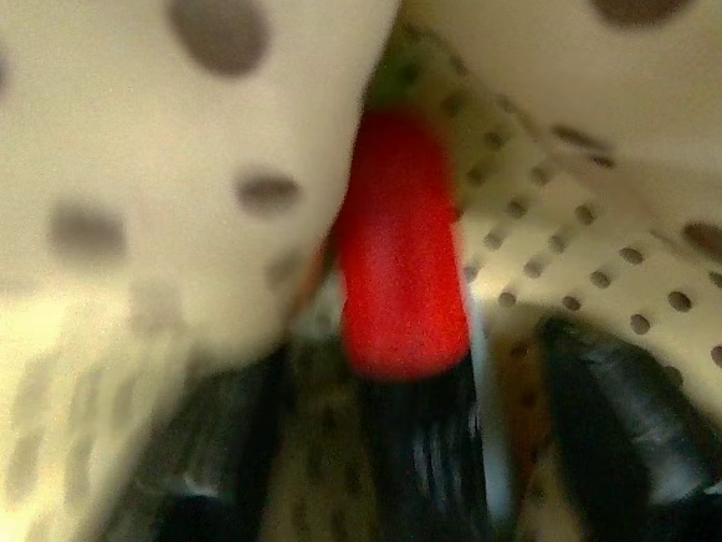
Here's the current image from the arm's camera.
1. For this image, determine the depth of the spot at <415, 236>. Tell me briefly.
Looks like 0.079m.
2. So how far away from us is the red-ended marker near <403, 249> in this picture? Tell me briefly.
It's roughly 0.078m from the lens.
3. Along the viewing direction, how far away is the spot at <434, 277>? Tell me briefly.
I'd say 0.081m.
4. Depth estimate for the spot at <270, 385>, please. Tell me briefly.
The depth is 0.079m.
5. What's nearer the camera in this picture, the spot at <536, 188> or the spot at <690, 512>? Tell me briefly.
Should be the spot at <690, 512>.
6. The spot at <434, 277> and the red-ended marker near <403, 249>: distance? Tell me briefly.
Just about 0.007m.
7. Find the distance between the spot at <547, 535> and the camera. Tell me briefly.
The depth is 0.084m.
